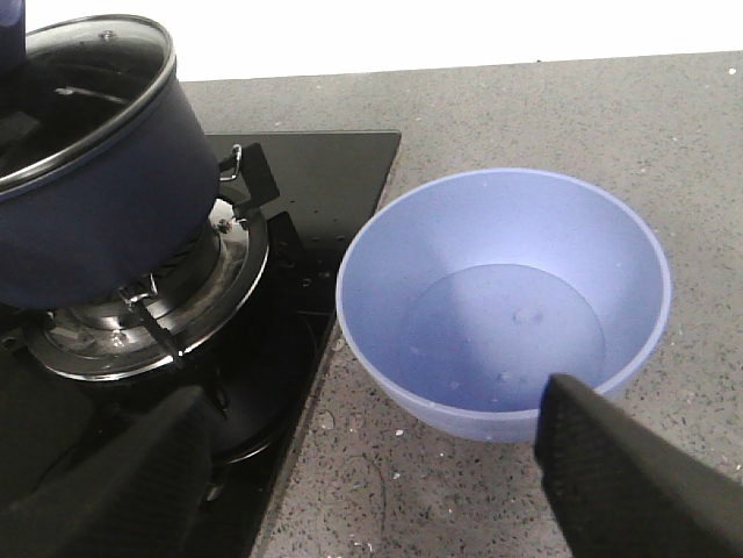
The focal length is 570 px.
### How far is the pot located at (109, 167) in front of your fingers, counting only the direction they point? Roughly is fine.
17 centimeters

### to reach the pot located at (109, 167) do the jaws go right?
Nope

